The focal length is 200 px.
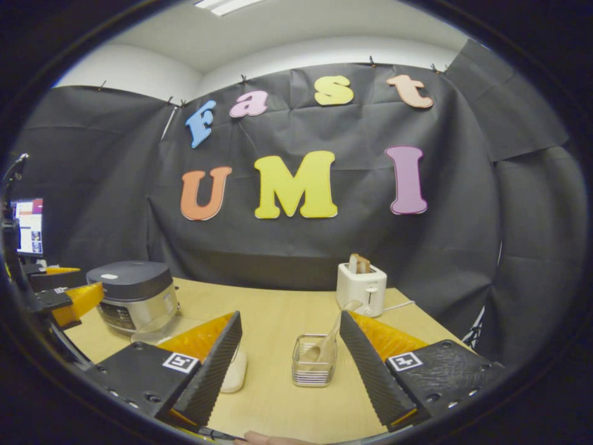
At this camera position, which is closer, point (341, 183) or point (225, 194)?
point (341, 183)

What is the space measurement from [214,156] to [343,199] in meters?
0.746

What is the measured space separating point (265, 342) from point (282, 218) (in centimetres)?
56.4

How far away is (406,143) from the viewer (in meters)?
0.706

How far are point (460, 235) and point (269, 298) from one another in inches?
32.60

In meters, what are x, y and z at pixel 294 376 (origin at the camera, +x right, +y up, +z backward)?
(0.000, -0.311, -0.264)

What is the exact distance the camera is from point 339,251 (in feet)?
2.574

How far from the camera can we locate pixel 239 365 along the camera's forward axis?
0.984 feet

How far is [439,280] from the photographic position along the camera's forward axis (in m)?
0.642

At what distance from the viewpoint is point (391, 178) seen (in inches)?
28.74

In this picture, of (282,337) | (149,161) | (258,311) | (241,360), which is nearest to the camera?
(241,360)

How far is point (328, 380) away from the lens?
25.3cm

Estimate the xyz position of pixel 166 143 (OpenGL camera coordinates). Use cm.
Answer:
(-90.8, 67.4, -113.8)

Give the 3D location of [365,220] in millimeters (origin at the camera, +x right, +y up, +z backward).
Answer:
(266, 14, -759)

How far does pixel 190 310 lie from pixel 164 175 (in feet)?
3.199

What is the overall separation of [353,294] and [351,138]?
69.8 centimetres

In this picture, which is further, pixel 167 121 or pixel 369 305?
pixel 167 121

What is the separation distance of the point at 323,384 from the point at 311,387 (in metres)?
0.027

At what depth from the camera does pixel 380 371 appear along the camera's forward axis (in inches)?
2.21

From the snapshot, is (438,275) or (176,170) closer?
(438,275)

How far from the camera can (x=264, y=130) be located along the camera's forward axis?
0.920 m

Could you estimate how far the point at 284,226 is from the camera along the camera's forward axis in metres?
0.853

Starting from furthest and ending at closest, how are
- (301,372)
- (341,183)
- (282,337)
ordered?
(341,183)
(282,337)
(301,372)
